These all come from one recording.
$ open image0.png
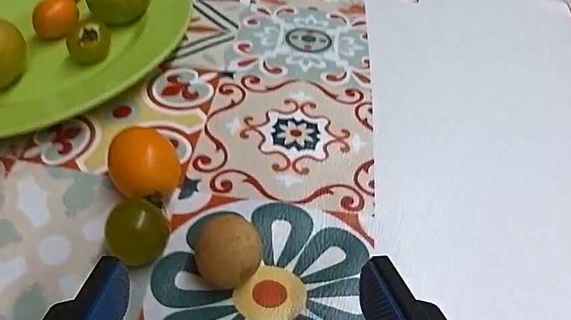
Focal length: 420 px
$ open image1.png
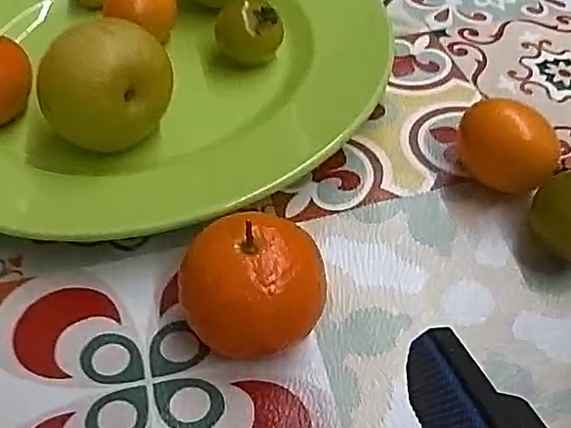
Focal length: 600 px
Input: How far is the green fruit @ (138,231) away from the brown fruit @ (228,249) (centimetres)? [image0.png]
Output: ~3.7cm
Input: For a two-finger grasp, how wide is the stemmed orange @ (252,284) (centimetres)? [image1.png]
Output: ~4.0cm
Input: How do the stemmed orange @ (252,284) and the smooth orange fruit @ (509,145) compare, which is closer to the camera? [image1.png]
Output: the stemmed orange
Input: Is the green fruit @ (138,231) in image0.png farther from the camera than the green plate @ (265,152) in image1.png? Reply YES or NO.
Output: NO
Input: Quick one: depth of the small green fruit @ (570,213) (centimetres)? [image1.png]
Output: ~16.2cm
